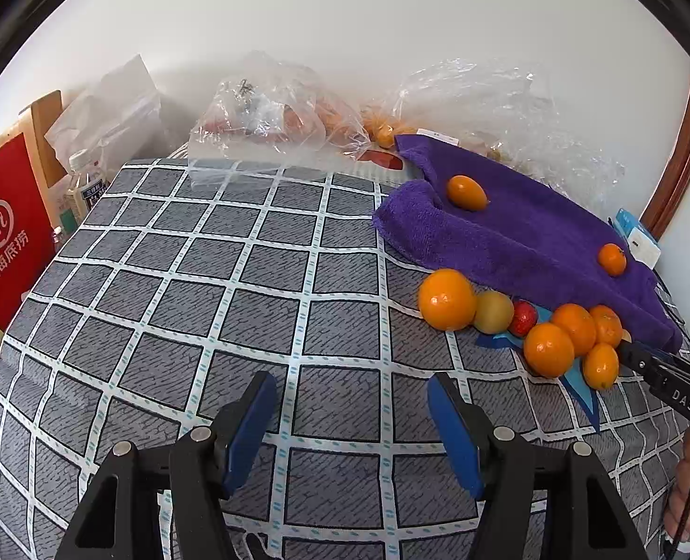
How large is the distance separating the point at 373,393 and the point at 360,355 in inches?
0.78

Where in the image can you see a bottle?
[87,179]

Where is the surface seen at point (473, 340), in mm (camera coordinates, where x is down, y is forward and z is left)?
(34, 152, -74)

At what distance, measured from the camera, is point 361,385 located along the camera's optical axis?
0.12m

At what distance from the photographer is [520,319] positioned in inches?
5.90

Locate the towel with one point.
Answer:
(521, 240)

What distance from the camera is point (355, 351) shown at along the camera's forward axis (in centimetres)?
13.3

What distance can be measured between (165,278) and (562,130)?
0.56m

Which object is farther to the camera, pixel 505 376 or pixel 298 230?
pixel 298 230

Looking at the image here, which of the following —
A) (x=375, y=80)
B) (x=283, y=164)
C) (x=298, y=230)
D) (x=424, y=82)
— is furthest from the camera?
(x=375, y=80)

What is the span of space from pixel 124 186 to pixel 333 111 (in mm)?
223

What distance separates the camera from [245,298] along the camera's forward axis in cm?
14.7

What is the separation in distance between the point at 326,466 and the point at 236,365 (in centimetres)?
6.0

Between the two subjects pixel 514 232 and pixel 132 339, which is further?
pixel 514 232

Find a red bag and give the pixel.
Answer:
[11,235]

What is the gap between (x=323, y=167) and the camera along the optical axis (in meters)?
0.25

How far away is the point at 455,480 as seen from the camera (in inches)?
3.69

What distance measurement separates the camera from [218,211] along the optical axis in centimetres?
19.6

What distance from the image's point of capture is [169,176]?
0.691ft

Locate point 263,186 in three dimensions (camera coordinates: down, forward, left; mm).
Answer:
(-77, 221, 66)
